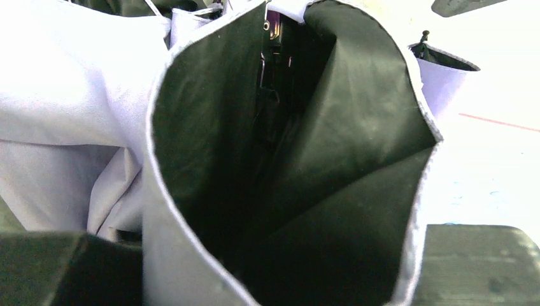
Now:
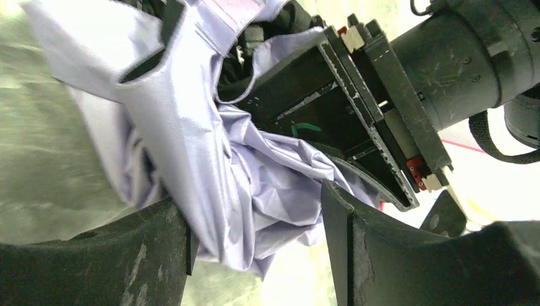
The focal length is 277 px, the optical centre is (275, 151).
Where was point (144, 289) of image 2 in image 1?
on the gripper
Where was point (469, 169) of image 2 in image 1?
[490, 146]
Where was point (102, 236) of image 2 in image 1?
on the gripper
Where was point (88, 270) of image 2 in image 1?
on the gripper
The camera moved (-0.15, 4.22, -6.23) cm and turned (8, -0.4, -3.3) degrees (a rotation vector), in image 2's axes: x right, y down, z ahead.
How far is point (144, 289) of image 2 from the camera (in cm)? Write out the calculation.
Same point in image 1: it moves with the camera, so can't triangulate
Depth ~ 7.7 cm
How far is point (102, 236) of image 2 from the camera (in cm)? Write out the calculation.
Same point in image 1: it moves with the camera, so can't triangulate
Depth ~ 7.3 cm
